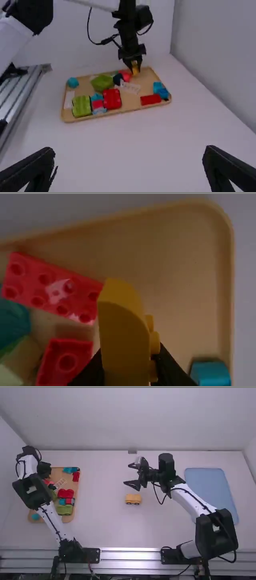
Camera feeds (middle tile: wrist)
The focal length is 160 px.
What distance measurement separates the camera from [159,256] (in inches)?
4.68

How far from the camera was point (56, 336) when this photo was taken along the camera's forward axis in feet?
0.420

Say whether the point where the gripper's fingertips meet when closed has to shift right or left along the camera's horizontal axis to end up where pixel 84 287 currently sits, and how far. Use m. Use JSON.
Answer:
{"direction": "left", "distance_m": 0.033}

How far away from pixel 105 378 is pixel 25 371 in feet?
0.244

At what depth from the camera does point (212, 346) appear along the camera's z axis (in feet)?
0.502

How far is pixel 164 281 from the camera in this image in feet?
0.411

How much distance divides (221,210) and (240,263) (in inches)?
1.98

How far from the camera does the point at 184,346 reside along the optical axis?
14.8 centimetres

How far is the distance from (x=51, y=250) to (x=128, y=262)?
5.4 cm

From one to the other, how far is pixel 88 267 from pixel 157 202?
66 millimetres

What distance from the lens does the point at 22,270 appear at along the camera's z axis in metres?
0.099

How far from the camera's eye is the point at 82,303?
110 millimetres

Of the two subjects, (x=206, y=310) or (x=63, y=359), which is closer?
(x=63, y=359)

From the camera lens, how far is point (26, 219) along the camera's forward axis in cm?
10.1

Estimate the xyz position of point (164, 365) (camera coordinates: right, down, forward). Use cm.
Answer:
(1.4, 3.1, 6.6)

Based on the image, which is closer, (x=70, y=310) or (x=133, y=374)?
(x=133, y=374)

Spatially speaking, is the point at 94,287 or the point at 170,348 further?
the point at 170,348

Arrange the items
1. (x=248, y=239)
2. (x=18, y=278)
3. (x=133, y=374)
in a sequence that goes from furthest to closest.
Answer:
1. (x=248, y=239)
2. (x=18, y=278)
3. (x=133, y=374)

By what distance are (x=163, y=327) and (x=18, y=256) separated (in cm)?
12.0

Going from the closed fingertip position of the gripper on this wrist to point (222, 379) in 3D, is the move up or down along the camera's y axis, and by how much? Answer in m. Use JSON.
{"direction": "down", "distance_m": 0.049}

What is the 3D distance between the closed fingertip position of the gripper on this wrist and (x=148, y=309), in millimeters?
43

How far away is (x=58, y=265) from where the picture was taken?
111mm

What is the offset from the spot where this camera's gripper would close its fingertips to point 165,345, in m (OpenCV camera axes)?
(0.031, 0.015, 0.050)

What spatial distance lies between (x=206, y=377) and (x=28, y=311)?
165 mm

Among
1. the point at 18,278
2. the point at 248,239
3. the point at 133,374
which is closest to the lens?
the point at 133,374

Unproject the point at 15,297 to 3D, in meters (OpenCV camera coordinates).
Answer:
(-0.076, 0.004, 0.101)

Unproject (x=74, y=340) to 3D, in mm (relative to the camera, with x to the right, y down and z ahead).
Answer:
(-44, 38, 122)
